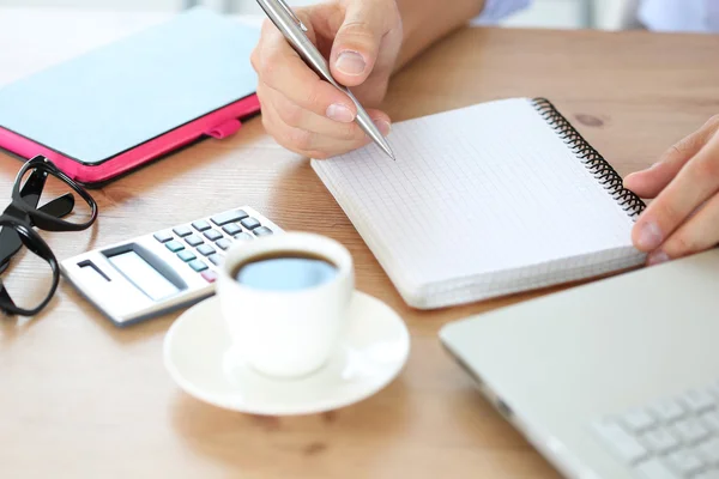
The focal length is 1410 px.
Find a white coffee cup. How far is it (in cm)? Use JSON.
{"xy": [287, 313], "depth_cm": 65.5}
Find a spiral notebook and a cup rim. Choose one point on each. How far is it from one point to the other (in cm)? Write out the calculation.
Spiral notebook: at (487, 204), depth ≈ 84.2 cm
Cup rim: at (283, 244), depth ≈ 69.8 cm
Difference across the image ≈ 11.6 cm
Depth difference = 84.2 - 69.8 = 14.4 cm
Straight-line distance = √(difference across the image² + depth difference²) = √(11.6² + 14.4²) = 18.5 cm
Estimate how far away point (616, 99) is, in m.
1.04
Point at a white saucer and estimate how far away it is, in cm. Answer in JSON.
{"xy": [287, 396], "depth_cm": 67.4}
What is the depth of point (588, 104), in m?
1.03
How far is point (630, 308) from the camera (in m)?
0.73
